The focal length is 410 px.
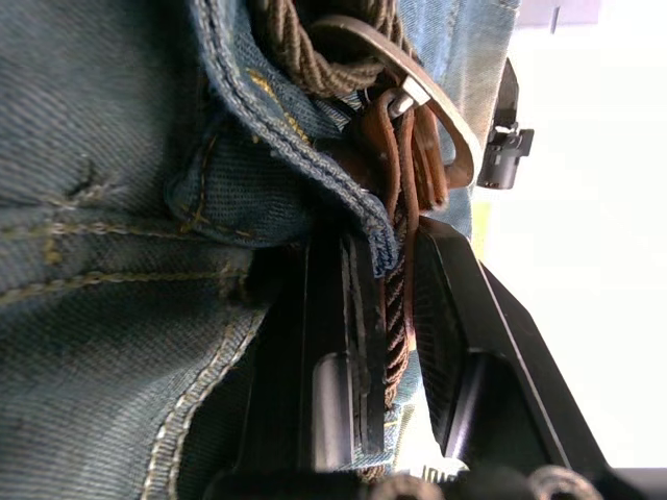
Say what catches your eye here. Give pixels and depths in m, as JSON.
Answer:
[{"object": "denim shorts", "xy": [116, 208], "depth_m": 0.063}]

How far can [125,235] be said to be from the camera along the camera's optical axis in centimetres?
6.5

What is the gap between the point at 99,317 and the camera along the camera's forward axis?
0.063 m

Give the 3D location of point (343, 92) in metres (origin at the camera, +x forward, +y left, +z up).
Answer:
(0.079, -0.002, 0.029)

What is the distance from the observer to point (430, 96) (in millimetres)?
83

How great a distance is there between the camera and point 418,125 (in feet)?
0.305

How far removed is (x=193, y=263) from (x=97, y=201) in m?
0.020

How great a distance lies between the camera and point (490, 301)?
66mm

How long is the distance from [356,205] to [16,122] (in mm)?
51

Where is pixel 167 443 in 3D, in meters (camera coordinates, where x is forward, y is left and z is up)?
(0.074, 0.031, -0.036)

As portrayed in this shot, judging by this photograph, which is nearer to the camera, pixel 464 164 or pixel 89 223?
pixel 89 223

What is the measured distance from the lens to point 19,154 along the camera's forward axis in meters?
0.053

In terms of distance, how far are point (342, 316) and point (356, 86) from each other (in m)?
0.045

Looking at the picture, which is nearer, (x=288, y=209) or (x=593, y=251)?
(x=288, y=209)

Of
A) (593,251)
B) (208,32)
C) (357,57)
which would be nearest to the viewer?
(208,32)

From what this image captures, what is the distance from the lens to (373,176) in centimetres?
8.8

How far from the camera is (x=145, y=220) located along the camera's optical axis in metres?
0.067

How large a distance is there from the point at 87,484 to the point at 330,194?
0.062 meters
